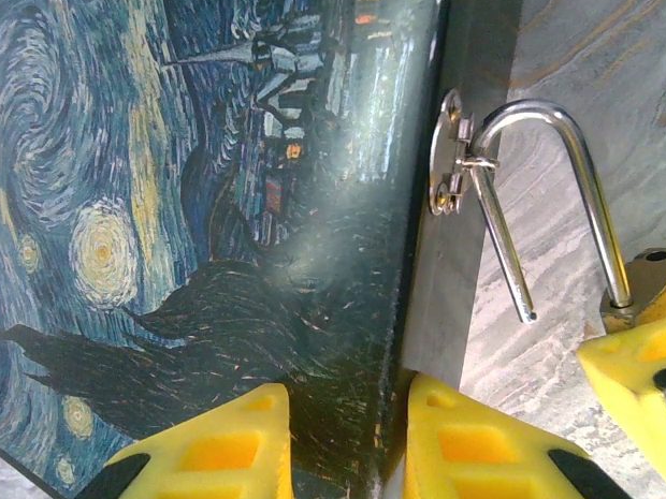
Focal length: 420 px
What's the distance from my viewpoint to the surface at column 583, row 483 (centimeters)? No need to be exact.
~5 centimeters.
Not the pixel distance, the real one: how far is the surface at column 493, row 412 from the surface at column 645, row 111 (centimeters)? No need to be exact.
~11 centimeters.
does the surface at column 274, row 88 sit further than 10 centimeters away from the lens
No.
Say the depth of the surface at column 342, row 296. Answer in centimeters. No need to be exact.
~8 centimeters.
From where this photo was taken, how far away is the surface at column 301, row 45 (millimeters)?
~78 millimeters.
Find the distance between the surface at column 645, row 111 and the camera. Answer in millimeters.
~123 millimeters.
